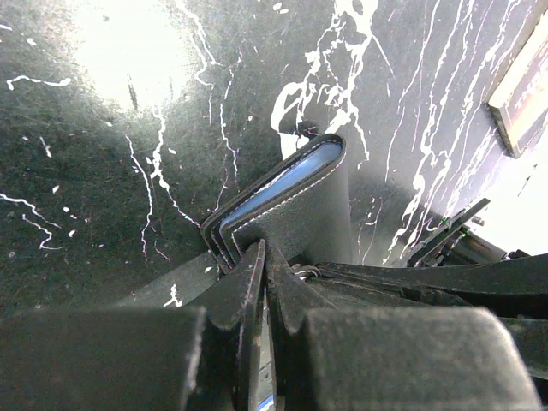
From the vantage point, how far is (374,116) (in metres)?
0.183

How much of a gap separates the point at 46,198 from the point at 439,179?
30.5 centimetres

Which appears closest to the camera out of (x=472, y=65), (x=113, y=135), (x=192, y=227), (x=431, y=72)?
(x=113, y=135)

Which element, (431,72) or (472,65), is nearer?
(431,72)

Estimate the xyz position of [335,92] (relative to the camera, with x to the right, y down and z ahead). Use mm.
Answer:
(31, -53, 153)

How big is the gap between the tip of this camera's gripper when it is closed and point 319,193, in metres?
0.036

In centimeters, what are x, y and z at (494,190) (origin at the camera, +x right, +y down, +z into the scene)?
(33.5, -2.5, 49.0)

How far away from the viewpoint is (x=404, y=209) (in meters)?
0.286

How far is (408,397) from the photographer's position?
29mm

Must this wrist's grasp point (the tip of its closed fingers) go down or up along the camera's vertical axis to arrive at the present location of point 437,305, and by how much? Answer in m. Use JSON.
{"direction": "down", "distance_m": 0.023}

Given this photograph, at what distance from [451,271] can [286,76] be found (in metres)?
0.110

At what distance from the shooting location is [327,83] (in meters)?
0.147

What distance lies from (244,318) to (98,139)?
66 mm

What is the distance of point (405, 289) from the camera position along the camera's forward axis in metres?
0.150

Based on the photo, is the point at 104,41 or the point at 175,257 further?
the point at 175,257

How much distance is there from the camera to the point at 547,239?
0.607 metres

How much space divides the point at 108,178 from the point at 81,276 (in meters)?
0.038

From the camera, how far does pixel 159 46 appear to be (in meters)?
0.095

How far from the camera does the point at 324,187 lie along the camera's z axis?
151 mm

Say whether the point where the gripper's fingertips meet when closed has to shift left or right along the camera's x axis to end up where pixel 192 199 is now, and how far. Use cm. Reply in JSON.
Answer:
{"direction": "left", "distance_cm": 2.8}

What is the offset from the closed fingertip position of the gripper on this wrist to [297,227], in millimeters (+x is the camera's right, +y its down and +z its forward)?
(15, -10, 5)

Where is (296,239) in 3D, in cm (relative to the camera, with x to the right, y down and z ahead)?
(1.4, 1.5, 15.9)

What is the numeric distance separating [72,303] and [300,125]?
11.4cm

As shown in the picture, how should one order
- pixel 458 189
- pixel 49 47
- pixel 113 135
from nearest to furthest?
pixel 49 47
pixel 113 135
pixel 458 189

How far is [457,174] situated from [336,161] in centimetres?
24.7

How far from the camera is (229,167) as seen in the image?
0.442ft

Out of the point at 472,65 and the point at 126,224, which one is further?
the point at 472,65
